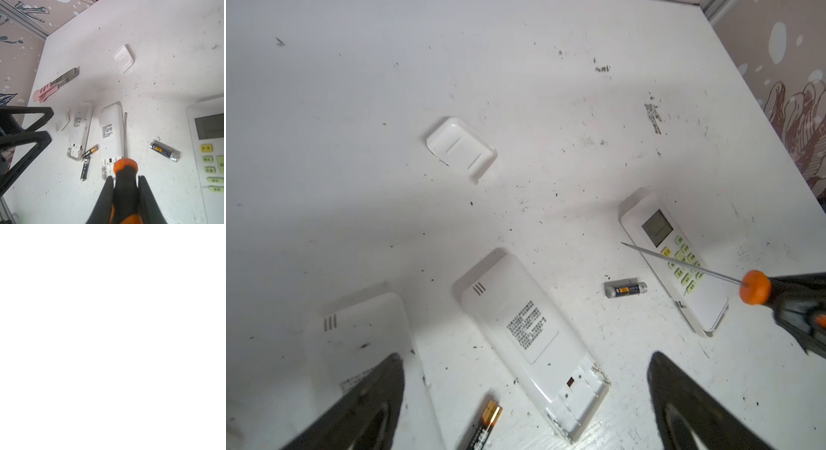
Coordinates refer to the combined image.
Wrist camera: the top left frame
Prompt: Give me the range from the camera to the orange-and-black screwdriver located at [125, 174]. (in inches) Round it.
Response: Around 4 inches

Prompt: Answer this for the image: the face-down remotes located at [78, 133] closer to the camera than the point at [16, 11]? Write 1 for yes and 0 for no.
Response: 1

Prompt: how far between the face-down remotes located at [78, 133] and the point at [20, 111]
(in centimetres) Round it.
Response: Around 11 centimetres

